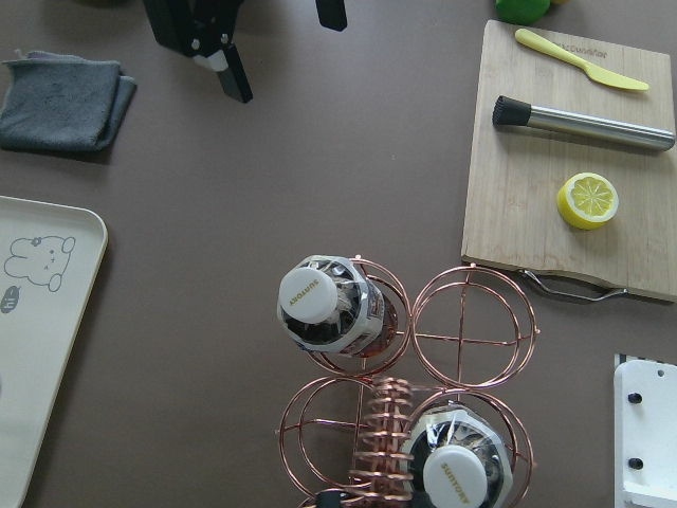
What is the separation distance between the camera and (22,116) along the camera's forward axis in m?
0.543

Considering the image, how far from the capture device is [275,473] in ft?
1.474

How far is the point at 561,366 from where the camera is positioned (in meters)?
0.497

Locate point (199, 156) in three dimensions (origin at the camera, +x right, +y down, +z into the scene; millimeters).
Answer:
(-157, -113, 552)

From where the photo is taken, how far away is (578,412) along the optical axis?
48.3 centimetres

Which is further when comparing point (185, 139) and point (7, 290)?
point (185, 139)

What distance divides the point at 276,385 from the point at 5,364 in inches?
10.13

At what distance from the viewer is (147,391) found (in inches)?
18.37

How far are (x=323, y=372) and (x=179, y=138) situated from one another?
1.007 feet

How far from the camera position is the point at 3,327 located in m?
0.477

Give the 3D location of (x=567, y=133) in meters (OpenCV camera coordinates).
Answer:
(0.264, -0.142, 0.569)

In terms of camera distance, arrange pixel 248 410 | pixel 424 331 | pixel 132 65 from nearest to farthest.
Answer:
pixel 248 410
pixel 424 331
pixel 132 65

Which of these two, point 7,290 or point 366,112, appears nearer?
point 7,290

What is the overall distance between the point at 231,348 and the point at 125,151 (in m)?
0.254

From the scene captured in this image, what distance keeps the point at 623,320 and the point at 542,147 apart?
0.688ft

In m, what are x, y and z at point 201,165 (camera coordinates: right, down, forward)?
(-0.153, -0.102, 0.548)

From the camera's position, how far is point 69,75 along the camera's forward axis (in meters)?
0.565

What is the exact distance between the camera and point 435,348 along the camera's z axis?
496 millimetres

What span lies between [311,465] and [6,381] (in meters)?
0.296

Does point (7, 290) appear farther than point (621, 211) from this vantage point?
No

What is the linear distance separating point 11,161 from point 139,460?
35.2cm

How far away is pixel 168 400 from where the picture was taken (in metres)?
0.465

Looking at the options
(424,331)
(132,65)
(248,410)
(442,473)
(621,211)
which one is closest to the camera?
(442,473)
